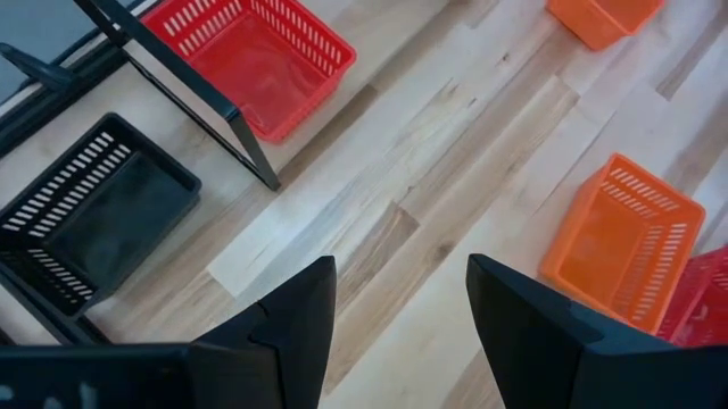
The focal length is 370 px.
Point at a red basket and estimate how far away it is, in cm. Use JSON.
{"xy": [256, 44], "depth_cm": 37.3}
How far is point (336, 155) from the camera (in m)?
0.41
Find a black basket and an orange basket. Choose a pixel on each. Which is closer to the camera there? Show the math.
Black basket: at (94, 214), depth ≈ 36.7 cm
Orange basket: at (615, 259), depth ≈ 41.6 cm
Compare the depths: 36.7 < 41.6
Closer to the camera: black basket
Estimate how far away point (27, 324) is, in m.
0.34
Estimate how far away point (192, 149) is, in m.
0.39
